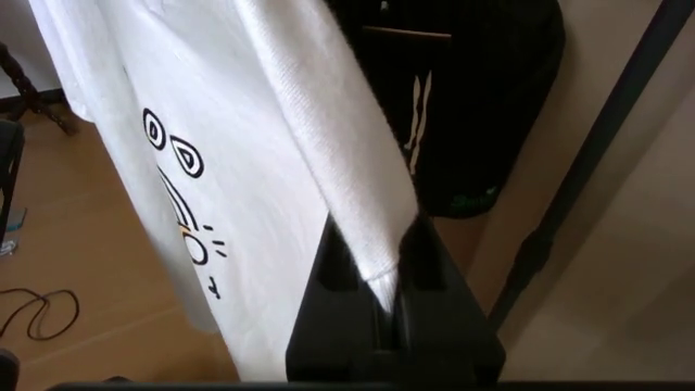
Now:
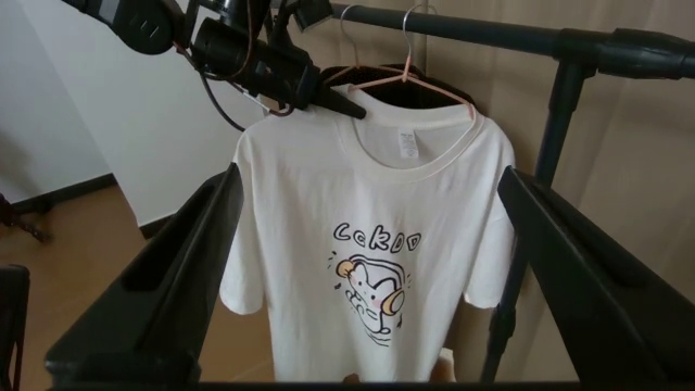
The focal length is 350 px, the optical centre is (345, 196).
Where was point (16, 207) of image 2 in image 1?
[43, 96]
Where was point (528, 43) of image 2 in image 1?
out of view
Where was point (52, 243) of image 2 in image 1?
[77, 135]
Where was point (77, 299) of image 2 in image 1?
[96, 191]
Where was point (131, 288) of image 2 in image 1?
on the gripper
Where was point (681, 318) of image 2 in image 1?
on the gripper
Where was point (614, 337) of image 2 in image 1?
on the gripper
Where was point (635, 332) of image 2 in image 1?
on the gripper
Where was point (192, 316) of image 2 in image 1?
on the gripper
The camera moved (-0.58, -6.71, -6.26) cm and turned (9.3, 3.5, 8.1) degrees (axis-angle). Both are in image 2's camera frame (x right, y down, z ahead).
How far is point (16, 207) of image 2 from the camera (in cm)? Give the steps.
Same point in image 1: (43, 96)
Lens distortion: small
With the camera's turn undone = (43, 96) rotated by (-9.3, -3.5, -8.1) degrees = (4, 197)
Disparity in x = 4 - 16 = -12 px
Pixels from centre = 4 - 345 = -341 px
Depth = (focal length * move right - pixels from centre * move ahead) / disparity = (350 * (-0.58) - (-341) * (-6.26)) / (-12) = (-203 - 2134.66) / (-12) = -2337.66 / (-12) = 194.8 cm
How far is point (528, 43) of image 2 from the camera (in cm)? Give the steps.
Same point in image 1: out of view, so can't triangulate
Estimated depth ≈ 29.8 cm
